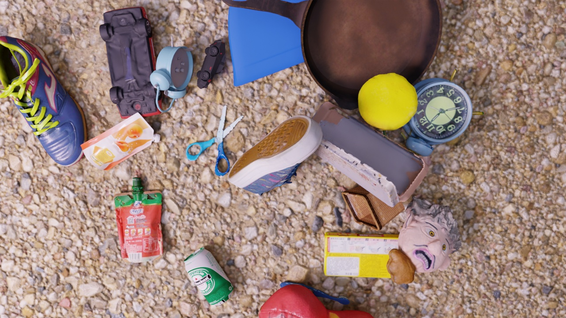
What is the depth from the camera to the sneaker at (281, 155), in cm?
65.6
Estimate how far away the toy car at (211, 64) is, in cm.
71.4
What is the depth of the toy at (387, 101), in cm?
65.4
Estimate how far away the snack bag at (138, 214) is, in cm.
74.4
